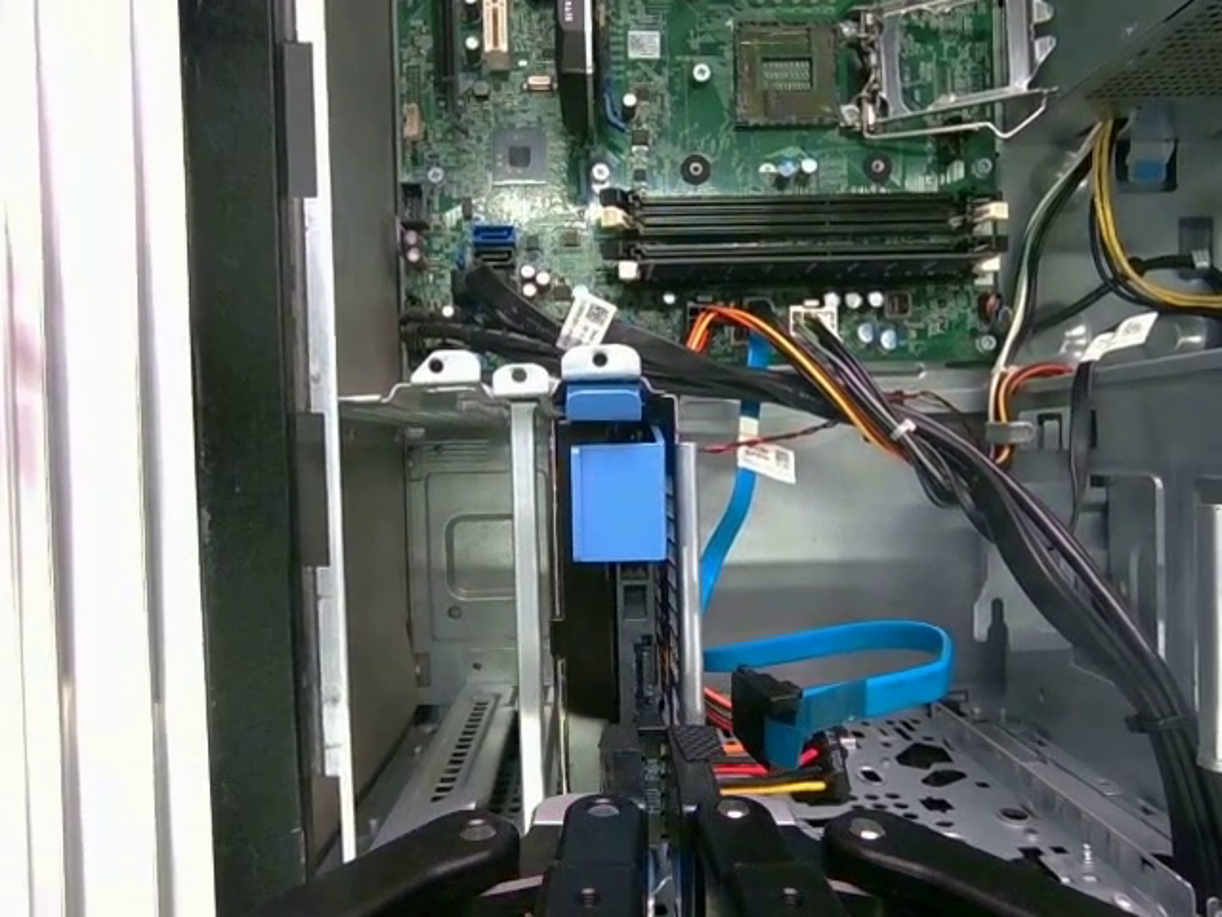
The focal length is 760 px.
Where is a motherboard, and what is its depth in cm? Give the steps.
Location: (669, 157)
Edges: (401, 181), (995, 181)
Size in pixels = 995 − 401 = 594 px
Actual size ≈ 24.7 cm
Distance from the camera = focal length × actual size / size in pixels = 760 × 24.7 / 594 = 31.6 cm
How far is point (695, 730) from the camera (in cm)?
15.3
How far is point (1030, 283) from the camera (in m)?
0.316
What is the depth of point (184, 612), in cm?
33.1
